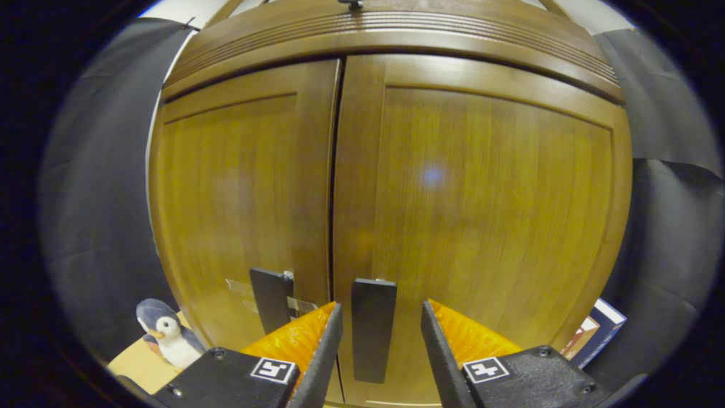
The camera's distance to point x=239, y=81 comes out to 16.6 centimeters.
In this image, the depth of point x=462, y=220 is roughly 15.0 centimeters.
A straight line from point x=239, y=81 to point x=462, y=220 would be 23.7 centimeters long.
